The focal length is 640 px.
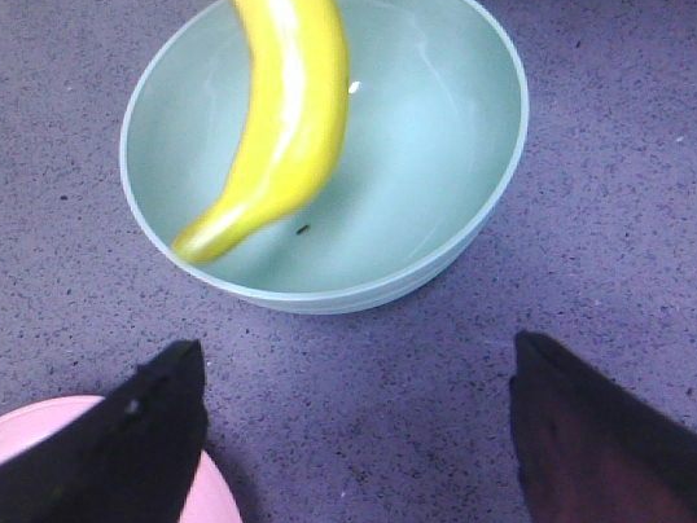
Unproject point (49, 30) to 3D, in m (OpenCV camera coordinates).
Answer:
(-0.225, -0.174, 0.479)

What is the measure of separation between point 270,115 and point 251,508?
200mm

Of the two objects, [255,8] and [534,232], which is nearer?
[255,8]

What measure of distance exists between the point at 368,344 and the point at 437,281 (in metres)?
0.052

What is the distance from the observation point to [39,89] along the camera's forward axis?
1.488ft

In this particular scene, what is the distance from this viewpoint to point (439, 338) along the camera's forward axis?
341 mm

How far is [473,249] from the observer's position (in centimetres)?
36.1

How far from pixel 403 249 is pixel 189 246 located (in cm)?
14.1

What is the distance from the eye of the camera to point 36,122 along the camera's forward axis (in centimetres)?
44.0

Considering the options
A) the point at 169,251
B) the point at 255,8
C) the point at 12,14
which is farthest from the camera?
the point at 12,14

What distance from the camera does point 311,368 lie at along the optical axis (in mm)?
343

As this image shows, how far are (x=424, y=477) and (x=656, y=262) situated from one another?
0.550 ft

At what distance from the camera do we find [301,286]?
0.339 metres

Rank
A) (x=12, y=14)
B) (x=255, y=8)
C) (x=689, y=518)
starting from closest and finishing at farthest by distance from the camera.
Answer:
(x=689, y=518)
(x=255, y=8)
(x=12, y=14)

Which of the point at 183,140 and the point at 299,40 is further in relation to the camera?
the point at 183,140

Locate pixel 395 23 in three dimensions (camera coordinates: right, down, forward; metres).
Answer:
(0.027, -0.134, 0.356)

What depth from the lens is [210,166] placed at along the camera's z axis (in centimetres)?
35.1

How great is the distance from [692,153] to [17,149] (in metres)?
0.426

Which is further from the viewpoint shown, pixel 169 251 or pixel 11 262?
pixel 11 262

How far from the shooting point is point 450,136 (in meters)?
0.354

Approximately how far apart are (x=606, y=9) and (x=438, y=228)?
0.701ft

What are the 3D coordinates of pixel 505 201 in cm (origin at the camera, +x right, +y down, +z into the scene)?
(9.2, -3.5, 37.0)

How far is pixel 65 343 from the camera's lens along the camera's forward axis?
1.199 ft
